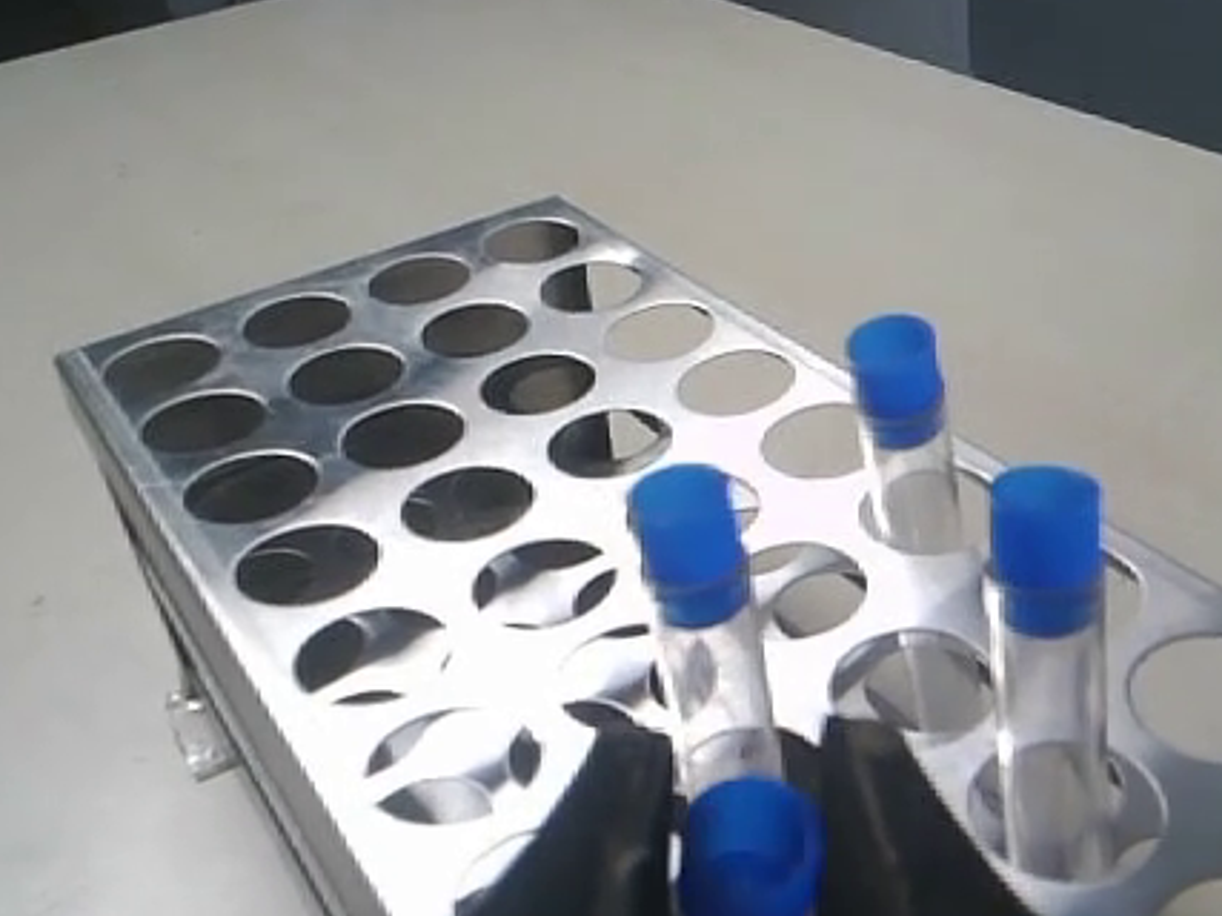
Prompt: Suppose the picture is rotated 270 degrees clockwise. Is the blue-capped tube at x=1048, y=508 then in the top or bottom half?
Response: top

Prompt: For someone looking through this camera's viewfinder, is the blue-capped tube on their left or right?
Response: right

